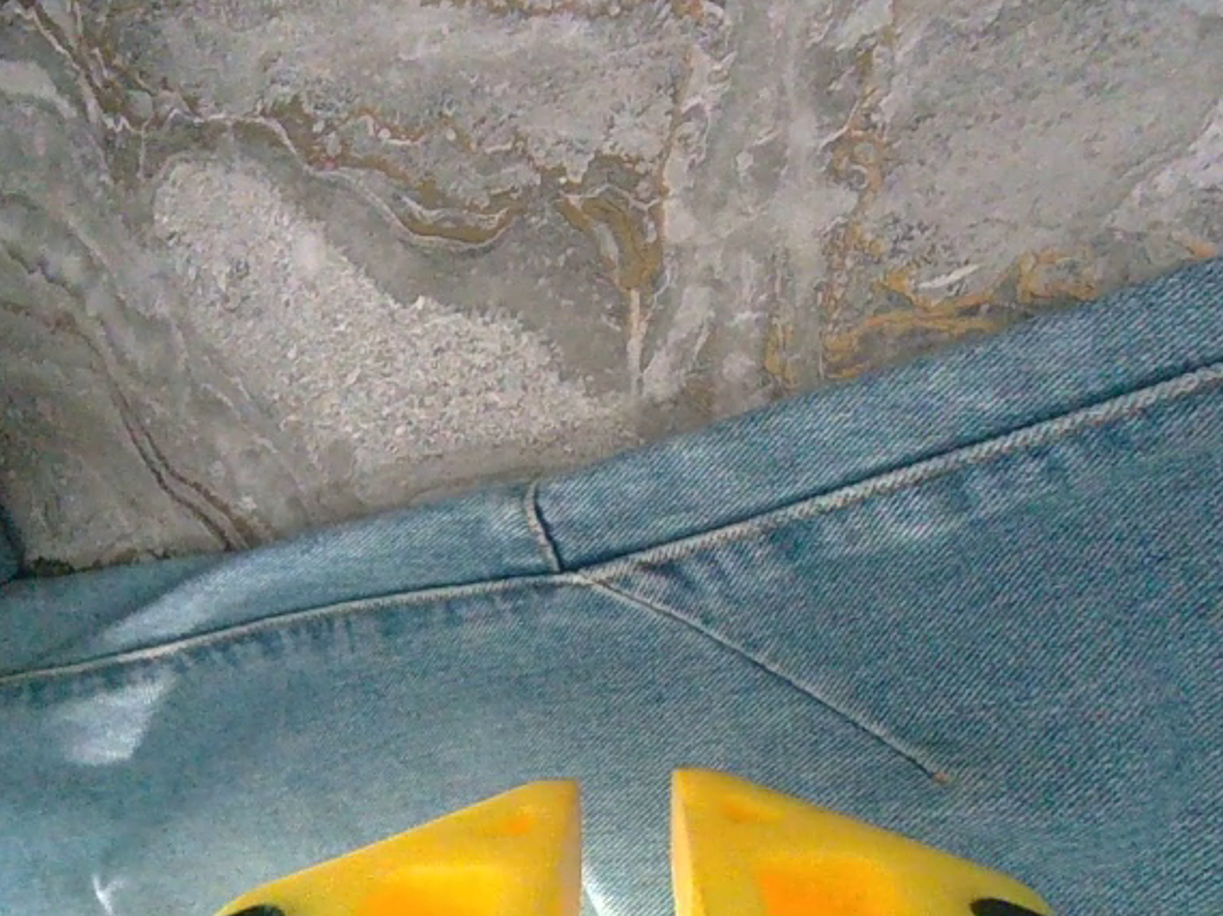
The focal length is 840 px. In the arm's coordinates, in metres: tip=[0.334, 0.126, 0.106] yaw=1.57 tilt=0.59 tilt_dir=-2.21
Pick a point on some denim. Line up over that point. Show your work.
Denim: at (968, 599)
Where the gripper would land: (825, 631)
Offset right in the picture ≈ 0.027 m
Offset up in the picture ≈ 0.009 m
Picture right, in the arm's axes = (cos(yaw), sin(yaw)) = (cos(1.57), sin(1.57)) = (0.001, 1.000)
Picture up, in the arm's axes = (-sin(yaw), cos(yaw)) = (-1.000, 0.001)
Move = offset right × picture right + offset up × picture up = 0.027 × (0.001, 1.000) + 0.009 × (-1.000, 0.001) = (-0.009, 0.027) m
New position = tip + move = (0.334, 0.126) + (-0.009, 0.027) = (0.325, 0.153) m
Distance to move = √((-0.009)² + 0.027²) = 0.028 m
Lined up before the move (within 0.02 m)? 0.028 ≥ 0.02, so no
